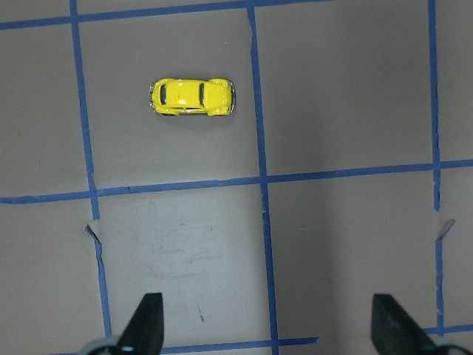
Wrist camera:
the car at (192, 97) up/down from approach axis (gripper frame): Up by 13.2 cm.
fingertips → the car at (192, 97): 33.6 cm.
